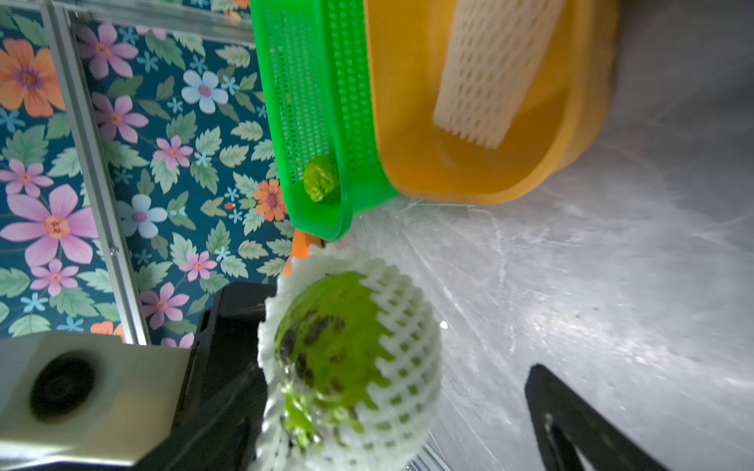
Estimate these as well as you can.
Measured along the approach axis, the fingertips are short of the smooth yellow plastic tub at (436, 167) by 17.4 centimeters.
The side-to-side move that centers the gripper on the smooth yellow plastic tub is 4.1 centimeters to the right.
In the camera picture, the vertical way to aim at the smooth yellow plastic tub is up.
